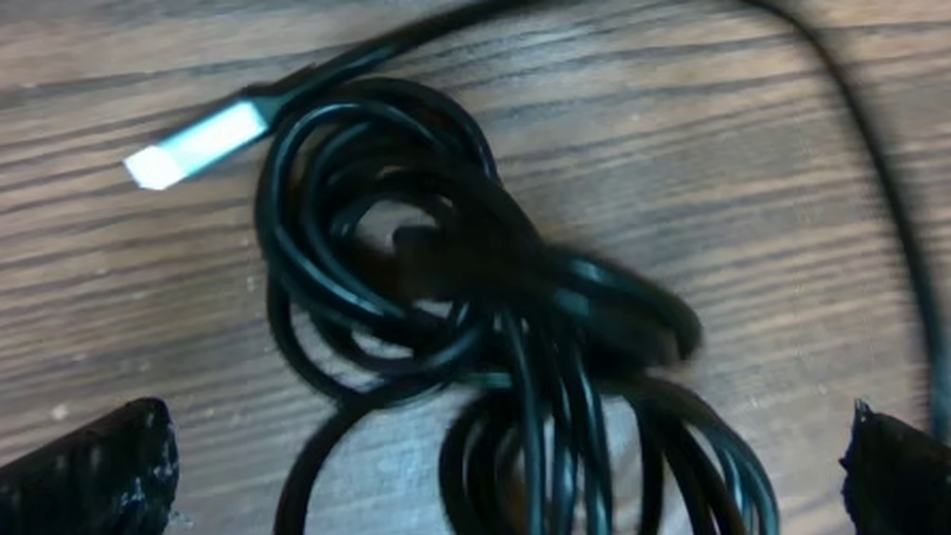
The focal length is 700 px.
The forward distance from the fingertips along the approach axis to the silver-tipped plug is 68 millimetres.
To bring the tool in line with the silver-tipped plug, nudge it left.
